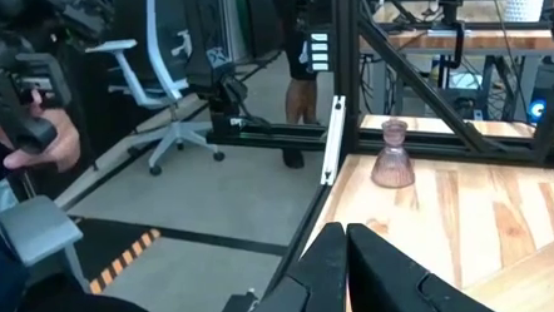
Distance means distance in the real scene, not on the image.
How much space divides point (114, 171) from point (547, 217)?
2536 mm

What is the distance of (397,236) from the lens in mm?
510

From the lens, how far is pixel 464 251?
18.58 inches

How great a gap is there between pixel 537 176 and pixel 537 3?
130.6 centimetres

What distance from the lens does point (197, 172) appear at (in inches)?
99.88

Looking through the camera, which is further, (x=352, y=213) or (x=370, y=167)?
(x=370, y=167)

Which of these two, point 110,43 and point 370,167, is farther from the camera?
point 110,43

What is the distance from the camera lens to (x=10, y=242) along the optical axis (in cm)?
71.5

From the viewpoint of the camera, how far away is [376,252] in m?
0.084

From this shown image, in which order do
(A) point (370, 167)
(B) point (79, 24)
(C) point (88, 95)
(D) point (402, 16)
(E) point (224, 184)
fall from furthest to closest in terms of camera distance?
(C) point (88, 95), (E) point (224, 184), (D) point (402, 16), (A) point (370, 167), (B) point (79, 24)

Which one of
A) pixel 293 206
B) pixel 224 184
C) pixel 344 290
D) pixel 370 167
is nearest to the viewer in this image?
pixel 344 290

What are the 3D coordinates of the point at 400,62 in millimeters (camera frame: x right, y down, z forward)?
(193, -146, 632)

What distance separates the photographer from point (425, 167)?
2.171 ft

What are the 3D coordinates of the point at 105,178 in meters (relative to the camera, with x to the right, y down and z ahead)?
(-1.029, 0.141, 2.581)

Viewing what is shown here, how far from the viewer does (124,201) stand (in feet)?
7.610

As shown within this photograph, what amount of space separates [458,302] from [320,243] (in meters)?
0.034

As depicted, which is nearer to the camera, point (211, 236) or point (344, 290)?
point (344, 290)

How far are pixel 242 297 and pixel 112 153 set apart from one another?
2.688 metres

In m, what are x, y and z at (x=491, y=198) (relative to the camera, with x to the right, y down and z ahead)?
(0.310, 0.061, 0.560)

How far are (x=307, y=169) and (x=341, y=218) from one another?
6.097 feet

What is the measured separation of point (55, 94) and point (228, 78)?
0.396 metres

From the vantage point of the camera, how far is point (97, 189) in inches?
97.16

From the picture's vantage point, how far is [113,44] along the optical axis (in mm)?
2229
